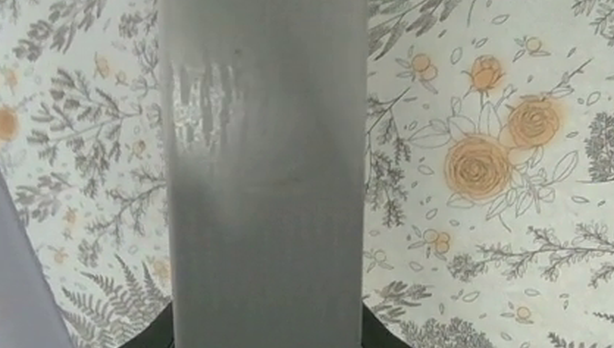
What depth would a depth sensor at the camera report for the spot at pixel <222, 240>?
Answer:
7.7 centimetres
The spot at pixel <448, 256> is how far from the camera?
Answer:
39.9 centimetres
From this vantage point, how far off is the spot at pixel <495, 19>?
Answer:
36.8 centimetres
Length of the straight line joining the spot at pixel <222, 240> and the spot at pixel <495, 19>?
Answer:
32.8 centimetres
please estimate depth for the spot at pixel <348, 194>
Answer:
7.7 centimetres
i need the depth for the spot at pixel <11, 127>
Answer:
53.1 centimetres
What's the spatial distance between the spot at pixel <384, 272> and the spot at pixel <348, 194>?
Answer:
34.9 centimetres
